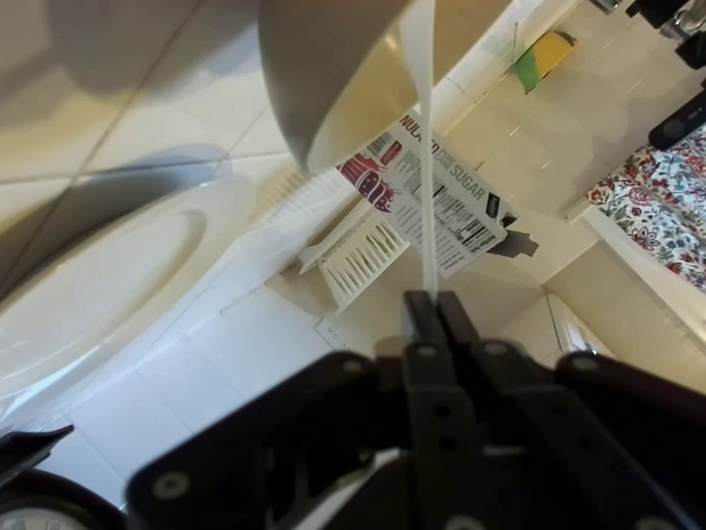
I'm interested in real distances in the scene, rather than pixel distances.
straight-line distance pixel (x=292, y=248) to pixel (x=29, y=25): 30.6 in
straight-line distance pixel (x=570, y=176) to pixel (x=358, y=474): 50.2 in
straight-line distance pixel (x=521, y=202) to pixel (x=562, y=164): 4.9 in
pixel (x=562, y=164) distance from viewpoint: 49.9 in
